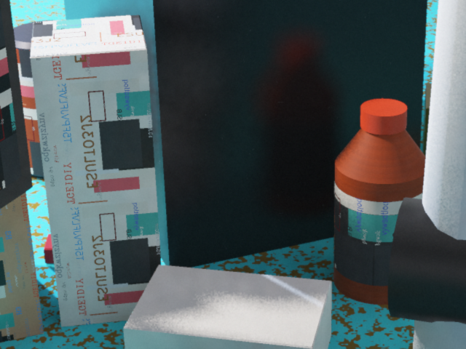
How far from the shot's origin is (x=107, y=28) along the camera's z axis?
0.70 metres

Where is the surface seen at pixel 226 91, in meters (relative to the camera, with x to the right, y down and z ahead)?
(-0.005, -0.057, 0.754)

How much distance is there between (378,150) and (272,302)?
0.12 m

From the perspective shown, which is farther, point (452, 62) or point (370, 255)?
point (370, 255)

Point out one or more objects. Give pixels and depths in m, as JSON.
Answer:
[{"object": "box", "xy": [97, 163], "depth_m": 0.689}]

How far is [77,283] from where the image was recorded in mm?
724

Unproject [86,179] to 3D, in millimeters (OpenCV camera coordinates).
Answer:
(-92, 3, 693)

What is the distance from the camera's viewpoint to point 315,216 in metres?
0.82

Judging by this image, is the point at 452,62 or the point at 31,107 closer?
the point at 452,62

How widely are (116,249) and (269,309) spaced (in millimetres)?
112

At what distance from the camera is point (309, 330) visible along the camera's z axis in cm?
65.1

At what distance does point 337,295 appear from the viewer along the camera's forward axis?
763 millimetres

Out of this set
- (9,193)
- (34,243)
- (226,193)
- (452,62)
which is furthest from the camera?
(34,243)

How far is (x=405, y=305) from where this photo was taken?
1.841 ft

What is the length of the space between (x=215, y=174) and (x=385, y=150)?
0.13m

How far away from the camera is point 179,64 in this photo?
0.73 metres

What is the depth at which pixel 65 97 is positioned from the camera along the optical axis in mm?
667

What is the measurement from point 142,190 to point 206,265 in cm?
12.4
